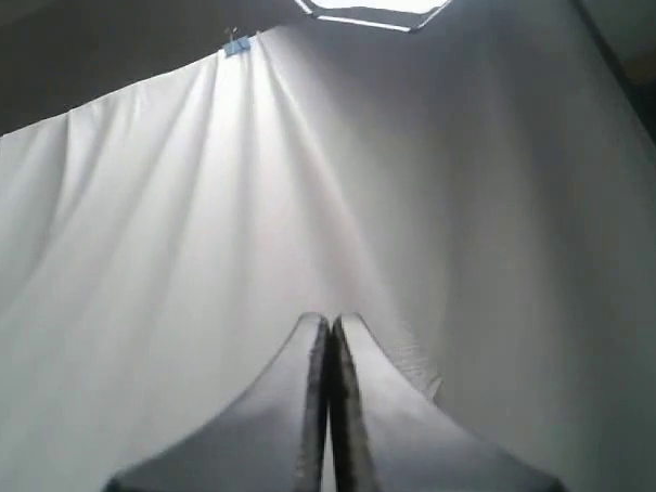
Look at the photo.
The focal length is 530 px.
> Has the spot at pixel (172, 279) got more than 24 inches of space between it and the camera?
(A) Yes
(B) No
(A) Yes
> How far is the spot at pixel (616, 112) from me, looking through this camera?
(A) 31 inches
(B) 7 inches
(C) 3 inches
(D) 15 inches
(A) 31 inches
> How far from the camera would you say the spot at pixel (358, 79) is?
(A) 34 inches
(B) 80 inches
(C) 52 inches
(A) 34 inches
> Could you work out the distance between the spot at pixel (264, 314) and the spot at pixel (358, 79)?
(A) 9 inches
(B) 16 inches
(B) 16 inches
